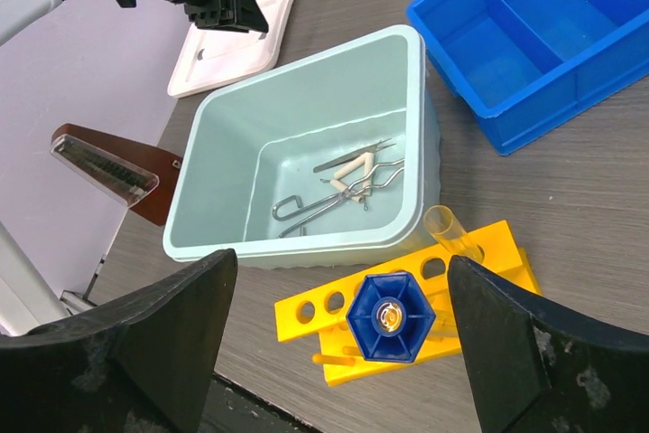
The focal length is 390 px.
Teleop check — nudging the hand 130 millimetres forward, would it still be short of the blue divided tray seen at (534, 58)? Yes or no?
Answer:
Yes.
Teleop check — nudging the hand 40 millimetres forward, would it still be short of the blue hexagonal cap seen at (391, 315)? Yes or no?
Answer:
No.
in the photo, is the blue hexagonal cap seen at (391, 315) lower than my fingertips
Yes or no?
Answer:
Yes.
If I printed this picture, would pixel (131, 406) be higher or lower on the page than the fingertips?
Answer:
Lower.
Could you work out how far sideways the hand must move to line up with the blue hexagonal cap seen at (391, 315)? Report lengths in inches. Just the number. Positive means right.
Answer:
+1.2
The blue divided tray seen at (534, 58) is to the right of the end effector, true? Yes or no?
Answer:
Yes.
